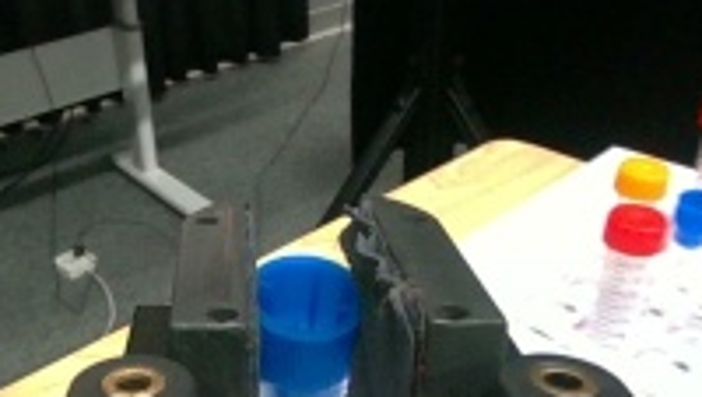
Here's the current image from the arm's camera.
Which is at less depth: point <103, 332> or point <545, 321>? Should be point <545, 321>.
Would you say point <331, 145> sits under 3 metres away from the camera? yes
How far off is point <535, 166> from whoever took this picture? Roughly 0.65 metres.
